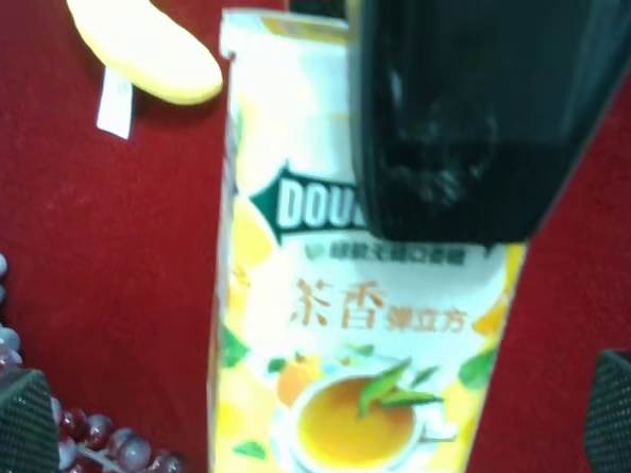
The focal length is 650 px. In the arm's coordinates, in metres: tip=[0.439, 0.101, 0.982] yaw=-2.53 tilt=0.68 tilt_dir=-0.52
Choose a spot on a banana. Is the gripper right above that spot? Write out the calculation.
Banana: at (131, 36)
Spot straight below the gripper: (458, 387)
Error right in the picture ≈ -0.165 m
Error up in the picture ≈ 0.207 m
Picture right, in the arm's axes = (cos(yaw), sin(yaw)) = (cos(-2.53), sin(-2.53)) = (-0.819, -0.574)
Picture up, in the arm's axes = (-sin(yaw), cos(yaw)) = (0.574, -0.819)
Move = error right * picture right + error up * picture up = -0.165 * (-0.819, -0.574) + 0.207 * (0.574, -0.819) = (0.254, -0.075) m
Goal = tip + move = (0.439, 0.101) + (0.254, -0.075) = (0.693, 0.026) m
Distance to move = sqrt(0.254^2 + (-0.075)^2) = 0.265 m
Lined up (within 0.02 m)? 0.265 >= 0.02, so no
